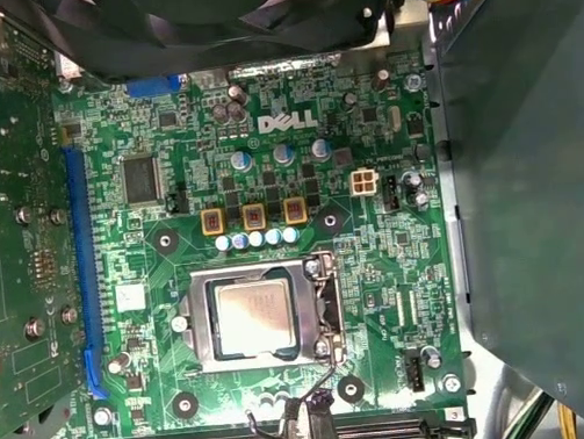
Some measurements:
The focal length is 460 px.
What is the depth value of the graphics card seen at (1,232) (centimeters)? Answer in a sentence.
It's 15.1 centimetres away.
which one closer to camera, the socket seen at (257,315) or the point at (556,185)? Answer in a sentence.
The point at (556,185) is closest.
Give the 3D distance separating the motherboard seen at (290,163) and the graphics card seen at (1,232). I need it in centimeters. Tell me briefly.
About 11.5 centimetres, straight-line.
